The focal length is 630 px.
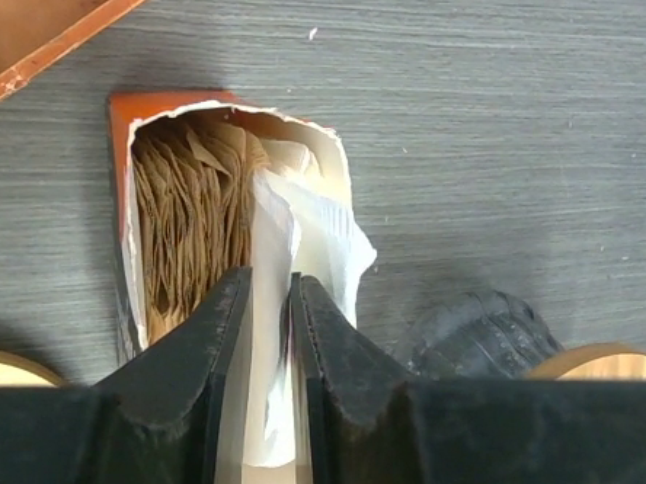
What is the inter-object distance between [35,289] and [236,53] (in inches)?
5.40

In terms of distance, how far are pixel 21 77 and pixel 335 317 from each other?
15.4cm

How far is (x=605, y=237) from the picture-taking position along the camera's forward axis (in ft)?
1.282

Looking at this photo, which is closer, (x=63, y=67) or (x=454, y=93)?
(x=63, y=67)

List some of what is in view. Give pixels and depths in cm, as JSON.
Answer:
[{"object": "white paper sheet", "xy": [282, 228], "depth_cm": 14.0}]

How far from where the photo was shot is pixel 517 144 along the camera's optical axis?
1.140 feet

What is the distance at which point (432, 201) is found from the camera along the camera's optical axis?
0.336 m

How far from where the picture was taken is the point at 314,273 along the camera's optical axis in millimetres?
138

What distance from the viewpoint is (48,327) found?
0.274 meters

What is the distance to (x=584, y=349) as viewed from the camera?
0.267m

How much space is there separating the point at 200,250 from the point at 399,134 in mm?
171

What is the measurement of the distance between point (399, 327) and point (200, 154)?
20.9 centimetres

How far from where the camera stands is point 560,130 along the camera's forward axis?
1.169 feet

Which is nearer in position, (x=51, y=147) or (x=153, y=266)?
(x=153, y=266)

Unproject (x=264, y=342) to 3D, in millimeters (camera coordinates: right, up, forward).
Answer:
(-14, -23, 144)

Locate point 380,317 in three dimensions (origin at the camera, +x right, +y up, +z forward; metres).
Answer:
(0.030, -0.040, 0.343)

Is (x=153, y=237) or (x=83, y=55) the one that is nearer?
(x=153, y=237)

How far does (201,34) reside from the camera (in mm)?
266
